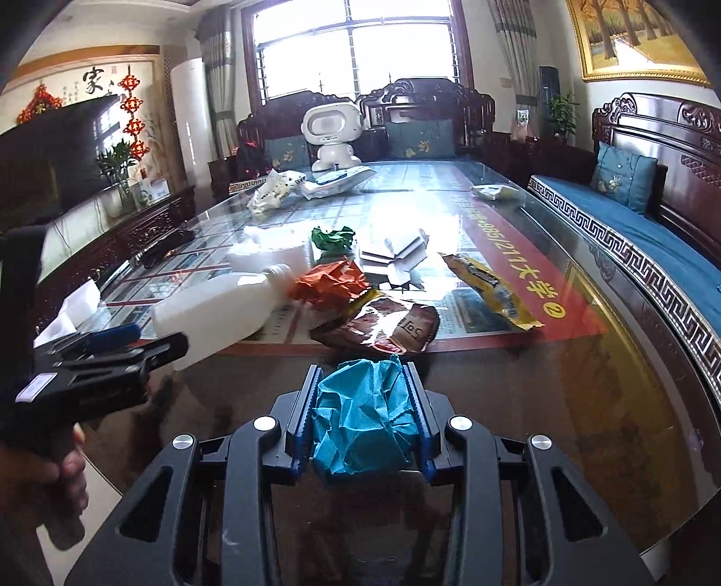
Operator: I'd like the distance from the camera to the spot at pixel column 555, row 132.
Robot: Estimated at 1316 millimeters.
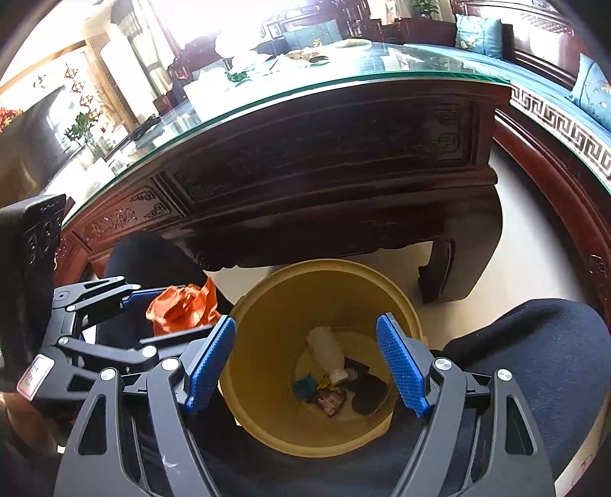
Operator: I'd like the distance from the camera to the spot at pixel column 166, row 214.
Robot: Estimated at 349 millimeters.
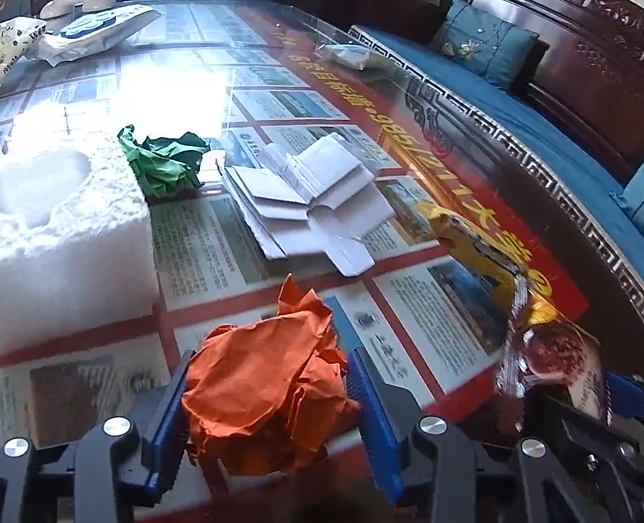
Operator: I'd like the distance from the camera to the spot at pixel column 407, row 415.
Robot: Estimated at 86 millimeters.
